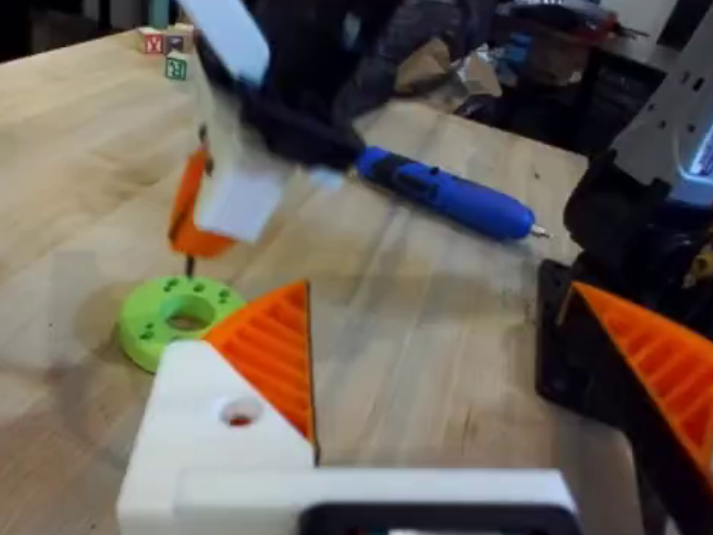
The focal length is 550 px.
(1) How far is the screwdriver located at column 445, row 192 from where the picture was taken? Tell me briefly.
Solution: It's roughly 60.7 centimetres from the lens.
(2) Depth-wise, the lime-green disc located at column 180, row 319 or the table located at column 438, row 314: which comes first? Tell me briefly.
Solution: The lime-green disc is in front.
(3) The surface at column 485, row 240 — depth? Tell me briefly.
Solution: Estimated at 60.9 centimetres.
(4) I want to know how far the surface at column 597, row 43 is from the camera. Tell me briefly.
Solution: Maybe 186.9 centimetres.
